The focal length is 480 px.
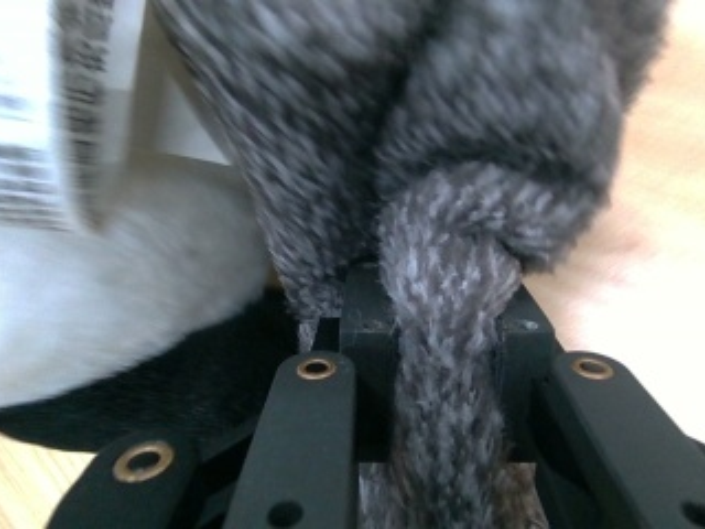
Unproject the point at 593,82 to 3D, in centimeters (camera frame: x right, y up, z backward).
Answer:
(3.8, 2.9, -7.3)

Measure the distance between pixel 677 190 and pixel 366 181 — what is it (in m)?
0.106

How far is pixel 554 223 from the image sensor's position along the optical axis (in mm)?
82

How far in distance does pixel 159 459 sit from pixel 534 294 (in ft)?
0.373

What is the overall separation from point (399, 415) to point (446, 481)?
0.46 inches

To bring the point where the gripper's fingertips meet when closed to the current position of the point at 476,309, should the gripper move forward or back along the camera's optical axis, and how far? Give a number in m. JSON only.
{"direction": "back", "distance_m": 0.035}

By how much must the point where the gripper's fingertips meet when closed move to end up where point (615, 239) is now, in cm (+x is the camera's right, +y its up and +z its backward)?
(6.2, 1.4, -2.6)

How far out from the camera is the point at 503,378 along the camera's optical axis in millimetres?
74

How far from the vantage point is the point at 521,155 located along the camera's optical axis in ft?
0.259

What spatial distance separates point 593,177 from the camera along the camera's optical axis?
80 mm

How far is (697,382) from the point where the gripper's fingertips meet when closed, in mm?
77

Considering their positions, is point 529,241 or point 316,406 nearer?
point 316,406

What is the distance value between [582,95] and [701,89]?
104 millimetres

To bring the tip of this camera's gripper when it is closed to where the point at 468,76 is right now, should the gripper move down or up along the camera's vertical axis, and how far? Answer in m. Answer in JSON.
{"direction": "up", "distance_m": 0.036}

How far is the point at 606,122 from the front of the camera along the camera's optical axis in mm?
76

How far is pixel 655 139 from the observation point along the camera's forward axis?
0.142 m

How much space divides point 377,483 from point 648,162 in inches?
5.01

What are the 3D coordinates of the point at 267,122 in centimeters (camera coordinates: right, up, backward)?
(-1.3, 2.3, -7.8)

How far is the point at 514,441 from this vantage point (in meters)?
0.075

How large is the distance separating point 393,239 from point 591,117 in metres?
0.038

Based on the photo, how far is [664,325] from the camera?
0.125 meters

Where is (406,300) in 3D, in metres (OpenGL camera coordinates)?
(0.009, -0.006, -0.079)

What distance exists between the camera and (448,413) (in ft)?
0.235
